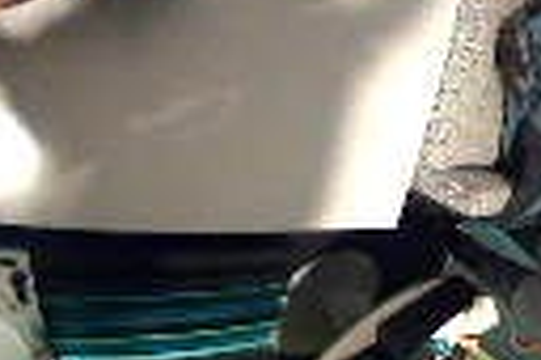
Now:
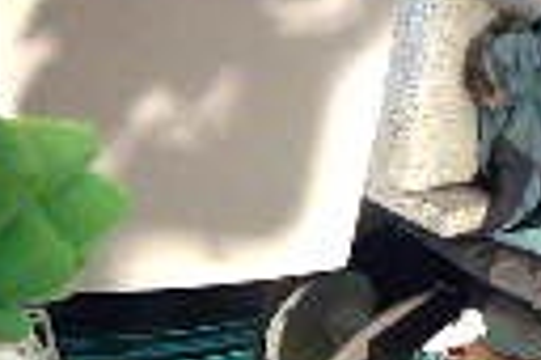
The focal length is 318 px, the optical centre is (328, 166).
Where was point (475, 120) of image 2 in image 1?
[502, 101]
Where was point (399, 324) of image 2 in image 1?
[411, 307]
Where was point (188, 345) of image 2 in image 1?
[194, 315]
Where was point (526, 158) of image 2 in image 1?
out of view
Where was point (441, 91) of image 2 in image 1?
[472, 66]
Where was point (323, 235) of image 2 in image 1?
[371, 187]
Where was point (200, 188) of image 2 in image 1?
[239, 105]
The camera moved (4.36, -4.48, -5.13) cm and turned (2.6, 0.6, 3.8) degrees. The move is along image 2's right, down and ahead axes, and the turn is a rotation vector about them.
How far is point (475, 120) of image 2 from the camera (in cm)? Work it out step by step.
Same point in image 1: (502, 101)
Lens distortion: too large to triangulate
Depth by eye: about 100.2 cm
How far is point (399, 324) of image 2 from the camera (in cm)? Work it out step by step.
Same point in image 1: (411, 307)
Lens distortion: too large to triangulate
Depth by eye: about 94.2 cm
